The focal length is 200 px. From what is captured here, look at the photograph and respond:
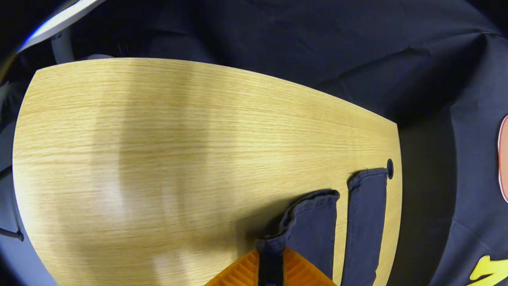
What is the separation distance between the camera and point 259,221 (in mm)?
181

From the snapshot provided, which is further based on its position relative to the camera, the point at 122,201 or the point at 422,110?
the point at 422,110

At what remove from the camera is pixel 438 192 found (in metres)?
0.324

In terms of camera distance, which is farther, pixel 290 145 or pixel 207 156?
pixel 290 145

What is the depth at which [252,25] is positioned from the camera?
0.523 meters

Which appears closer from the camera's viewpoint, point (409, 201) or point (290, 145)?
point (290, 145)

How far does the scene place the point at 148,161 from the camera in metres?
0.138

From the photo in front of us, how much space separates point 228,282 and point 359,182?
0.918 feet

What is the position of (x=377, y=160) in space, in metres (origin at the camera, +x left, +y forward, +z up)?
(-0.267, 0.358, -0.036)

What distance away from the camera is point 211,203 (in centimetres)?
15.9

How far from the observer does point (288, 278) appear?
0.078m

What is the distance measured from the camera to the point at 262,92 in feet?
0.707

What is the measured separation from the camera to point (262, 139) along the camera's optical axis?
20.3 centimetres

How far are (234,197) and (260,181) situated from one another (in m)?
0.034

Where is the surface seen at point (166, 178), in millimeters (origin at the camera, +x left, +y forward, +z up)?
(72, 143, -30)

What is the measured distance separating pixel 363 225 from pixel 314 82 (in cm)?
54.1

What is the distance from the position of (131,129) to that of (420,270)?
77.7 cm
